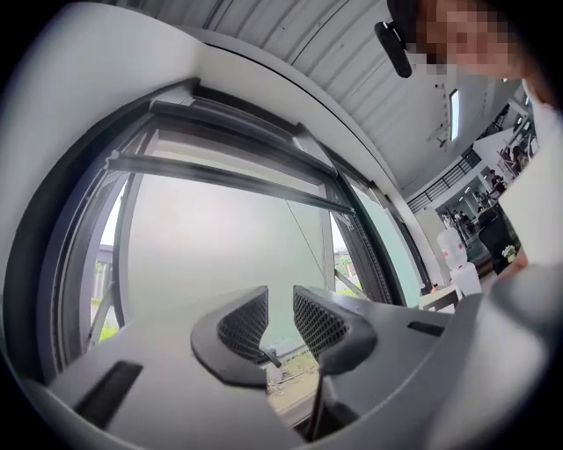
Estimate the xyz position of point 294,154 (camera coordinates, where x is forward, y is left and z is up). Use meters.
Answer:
(0.516, -0.062, 0.289)

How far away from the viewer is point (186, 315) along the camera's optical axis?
28.9 cm

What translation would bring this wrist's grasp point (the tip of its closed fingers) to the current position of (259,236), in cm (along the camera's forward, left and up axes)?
(36.7, 7.9, 0.4)

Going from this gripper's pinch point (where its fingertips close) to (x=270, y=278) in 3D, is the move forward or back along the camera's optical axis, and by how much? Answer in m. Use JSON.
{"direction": "forward", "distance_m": 0.354}

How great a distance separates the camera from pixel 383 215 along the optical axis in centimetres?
141.2

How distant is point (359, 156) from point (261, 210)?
1706mm

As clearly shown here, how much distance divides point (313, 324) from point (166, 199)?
46.0 centimetres

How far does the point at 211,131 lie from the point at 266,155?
0.706ft

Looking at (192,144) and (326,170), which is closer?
(192,144)

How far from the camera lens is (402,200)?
7.200 feet

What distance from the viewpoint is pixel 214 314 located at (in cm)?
6.7

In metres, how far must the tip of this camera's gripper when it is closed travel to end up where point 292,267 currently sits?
0.440

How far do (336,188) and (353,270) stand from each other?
41.9 cm

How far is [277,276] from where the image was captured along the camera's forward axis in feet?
1.581

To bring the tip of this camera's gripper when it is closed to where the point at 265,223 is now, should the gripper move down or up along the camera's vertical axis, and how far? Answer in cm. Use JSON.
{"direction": "up", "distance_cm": 5.2}

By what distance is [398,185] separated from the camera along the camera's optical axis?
244.1cm

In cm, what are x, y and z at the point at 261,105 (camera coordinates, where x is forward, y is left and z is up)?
(85.5, 14.2, 94.4)

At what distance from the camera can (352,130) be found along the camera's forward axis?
124.4 cm

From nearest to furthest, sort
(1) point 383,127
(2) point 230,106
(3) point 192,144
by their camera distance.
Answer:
1. (3) point 192,144
2. (2) point 230,106
3. (1) point 383,127

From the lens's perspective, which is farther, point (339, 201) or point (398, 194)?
point (398, 194)

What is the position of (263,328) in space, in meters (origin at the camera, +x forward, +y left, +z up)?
(0.100, 0.014, -0.094)

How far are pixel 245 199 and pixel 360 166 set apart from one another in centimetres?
188.3

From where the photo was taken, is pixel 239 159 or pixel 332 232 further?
pixel 332 232

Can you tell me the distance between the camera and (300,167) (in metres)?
0.572

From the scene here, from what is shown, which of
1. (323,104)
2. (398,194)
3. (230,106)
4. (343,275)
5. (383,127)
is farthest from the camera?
(398,194)

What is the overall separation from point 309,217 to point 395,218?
190.0 centimetres

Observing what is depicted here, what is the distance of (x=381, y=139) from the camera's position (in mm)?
1539
